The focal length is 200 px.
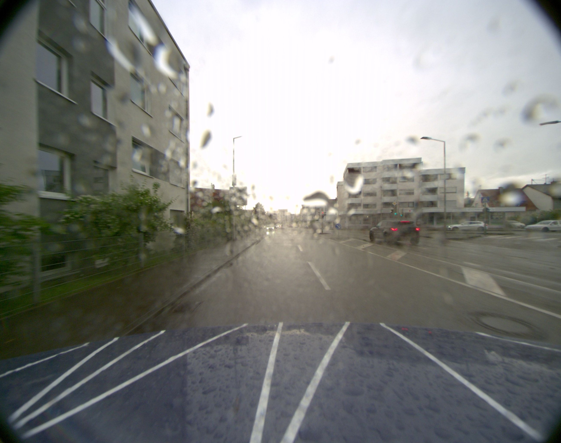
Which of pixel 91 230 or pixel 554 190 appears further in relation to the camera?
pixel 554 190

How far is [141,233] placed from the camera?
602 centimetres

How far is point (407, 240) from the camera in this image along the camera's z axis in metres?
11.7

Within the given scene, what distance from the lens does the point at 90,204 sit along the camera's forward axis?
5293 millimetres

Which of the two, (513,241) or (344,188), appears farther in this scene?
(344,188)

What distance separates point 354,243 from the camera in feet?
47.4

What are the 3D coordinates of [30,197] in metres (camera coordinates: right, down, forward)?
(-6.17, -0.65, 4.85)

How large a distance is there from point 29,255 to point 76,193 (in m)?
3.01

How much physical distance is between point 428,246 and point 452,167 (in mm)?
39088

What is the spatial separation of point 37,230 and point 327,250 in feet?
34.5

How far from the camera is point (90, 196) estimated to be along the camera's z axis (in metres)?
6.34

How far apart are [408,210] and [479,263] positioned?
3536 centimetres

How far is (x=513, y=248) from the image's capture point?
11800 mm

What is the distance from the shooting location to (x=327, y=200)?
7590 cm

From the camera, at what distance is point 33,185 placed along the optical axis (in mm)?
4881

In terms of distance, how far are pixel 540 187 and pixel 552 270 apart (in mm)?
71033

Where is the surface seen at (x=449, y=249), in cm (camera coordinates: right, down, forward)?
(943, 147, 1105)

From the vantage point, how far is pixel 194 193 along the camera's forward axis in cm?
3831

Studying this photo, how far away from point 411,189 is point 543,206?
35817 mm

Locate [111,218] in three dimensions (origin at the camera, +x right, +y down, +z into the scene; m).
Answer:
(-4.80, -0.15, 5.56)

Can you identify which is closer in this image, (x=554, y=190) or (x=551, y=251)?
(x=551, y=251)

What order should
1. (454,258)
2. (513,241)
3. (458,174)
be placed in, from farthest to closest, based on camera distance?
(458,174)
(513,241)
(454,258)

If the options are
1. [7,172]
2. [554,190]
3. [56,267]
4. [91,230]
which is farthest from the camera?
[554,190]
